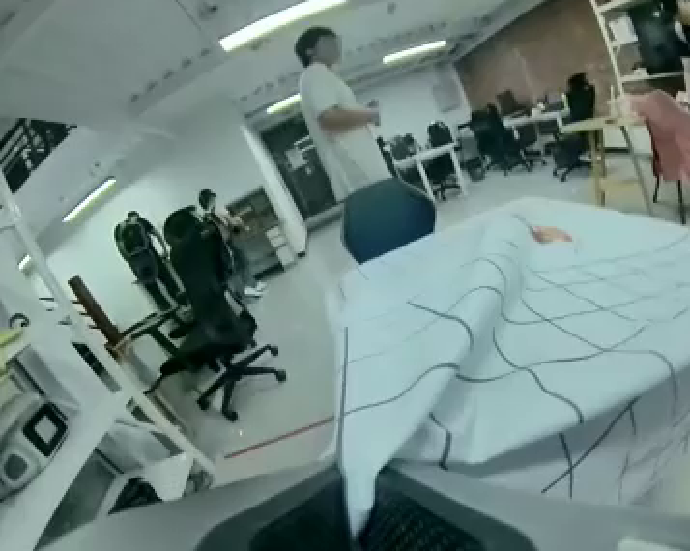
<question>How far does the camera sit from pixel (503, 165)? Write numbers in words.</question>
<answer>four hundred sixty-seven centimetres</answer>
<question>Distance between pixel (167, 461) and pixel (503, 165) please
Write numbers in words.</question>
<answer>five hundred eighty-two centimetres</answer>
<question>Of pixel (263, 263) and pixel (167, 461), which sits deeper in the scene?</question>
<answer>pixel (263, 263)</answer>
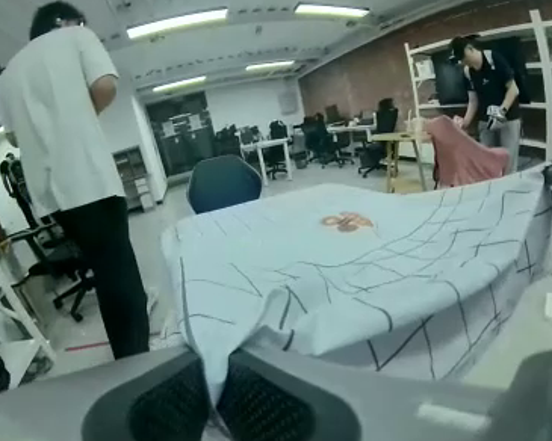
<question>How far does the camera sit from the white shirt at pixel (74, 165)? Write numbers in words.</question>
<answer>fifty-four centimetres</answer>
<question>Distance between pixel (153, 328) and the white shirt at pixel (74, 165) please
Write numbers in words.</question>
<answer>one hundred centimetres</answer>
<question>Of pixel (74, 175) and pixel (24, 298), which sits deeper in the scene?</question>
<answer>pixel (24, 298)</answer>
